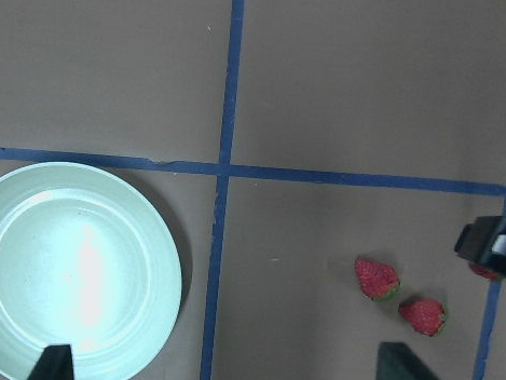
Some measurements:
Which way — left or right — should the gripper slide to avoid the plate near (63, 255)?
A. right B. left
A
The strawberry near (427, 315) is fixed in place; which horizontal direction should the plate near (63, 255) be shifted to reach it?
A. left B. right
B
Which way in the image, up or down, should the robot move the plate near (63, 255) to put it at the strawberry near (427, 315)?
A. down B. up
A
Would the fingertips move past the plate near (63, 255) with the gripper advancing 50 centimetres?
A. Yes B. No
A
